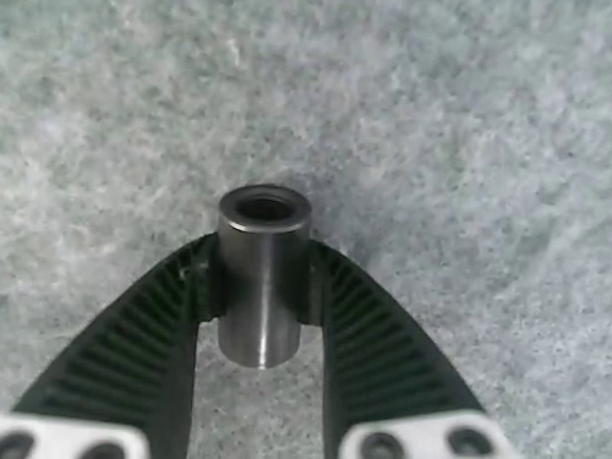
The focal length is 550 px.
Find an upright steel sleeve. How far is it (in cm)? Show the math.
Location: (262, 289)
Opposite edges: (264, 185), (264, 367)
Size in pixels = 367 - 185 = 182 px
Actual size ≈ 3.9 cm
Distance = focal length · actual size / size in pixels = 550 · 3.9 / 182 = 11.8 cm
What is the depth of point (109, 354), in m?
0.089
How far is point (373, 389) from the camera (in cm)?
8.5
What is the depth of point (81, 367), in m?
0.085
